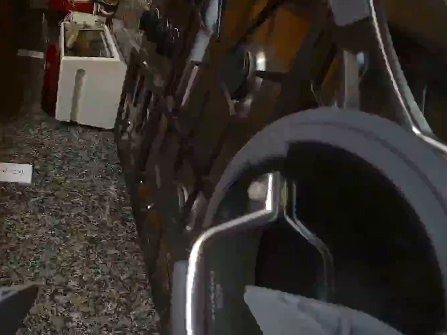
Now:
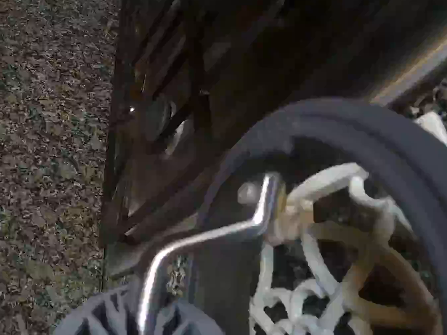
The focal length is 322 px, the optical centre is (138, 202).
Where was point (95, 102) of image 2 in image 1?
[139, 324]
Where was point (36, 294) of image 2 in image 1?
out of view
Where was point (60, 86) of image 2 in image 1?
[98, 321]
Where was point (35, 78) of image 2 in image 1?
[70, 322]
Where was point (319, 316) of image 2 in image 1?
out of view
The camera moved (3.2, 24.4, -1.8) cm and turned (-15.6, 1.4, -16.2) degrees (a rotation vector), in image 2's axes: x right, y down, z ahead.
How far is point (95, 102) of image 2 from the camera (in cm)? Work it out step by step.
Same point in image 1: (139, 324)
Lens distortion: small
Corrected for the turn = (139, 324) rotated by (15.6, -1.4, 16.2) degrees = (111, 227)
Disparity in y = 227 - 102 = 125 px
Pixels from centre = 227 - 202 = 25 px
Depth = (focal length * move down - pixels from centre * move ahead) / disparity = (322 * 24.4 - 25 * (-1.8)) / 125 = (7856.8 - (-45)) / 125 = 7901.8 / 125 = 63.2 cm
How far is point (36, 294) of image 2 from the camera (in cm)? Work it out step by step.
Same point in image 1: out of view, so can't triangulate
Depth ≈ 42.8 cm
